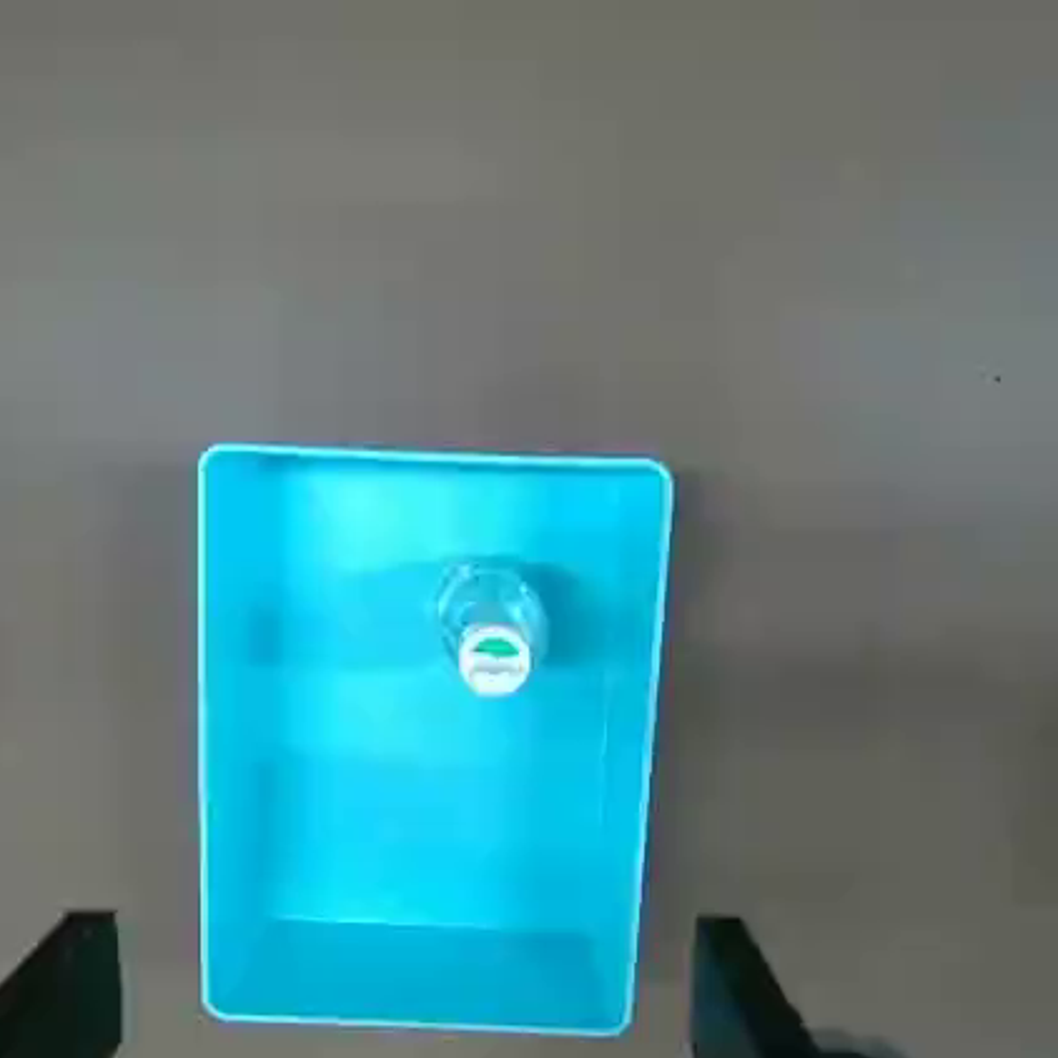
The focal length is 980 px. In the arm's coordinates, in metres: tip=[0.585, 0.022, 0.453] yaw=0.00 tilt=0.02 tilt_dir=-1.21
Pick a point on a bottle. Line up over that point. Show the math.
Bottle: at (490, 630)
Going straight down, the gripper lands at: (453, 627)
Gap right in the picture: about 0.018 m
Gap up in the picture: about 0.004 m
Picture right, in the arm's axes = (cos(yaw), sin(yaw)) = (cos(0.00), sin(0.00)) = (1.000, 0.000)
Picture up, in the arm's axes = (-sin(yaw), cos(yaw)) = (0.000, 1.000)
Move = gap right * picture right + gap up * picture up = 0.018 * (1.000, 0.000) + 0.004 * (0.000, 1.000) = (0.018, 0.004) m
New position = tip + move = (0.585, 0.022) + (0.018, 0.004) = (0.603, 0.026) m
Distance to move = sqrt(0.018^2 + 0.004^2) = 0.018 m
Already lined up (within 0.02 m)? 0.018 < 0.02, so yes
